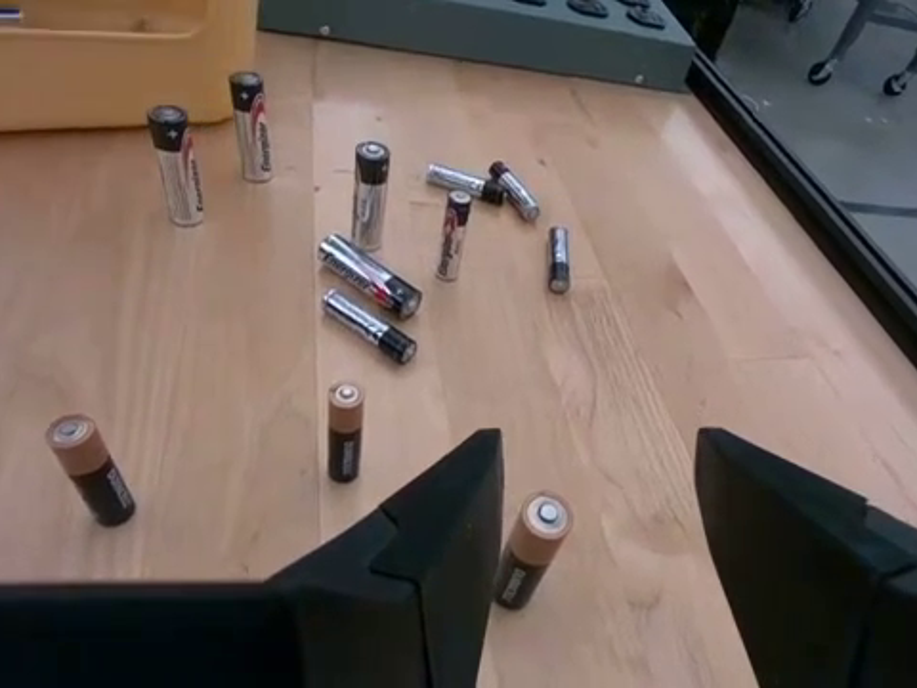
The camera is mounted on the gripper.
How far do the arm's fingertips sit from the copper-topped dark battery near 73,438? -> approx. 132 mm
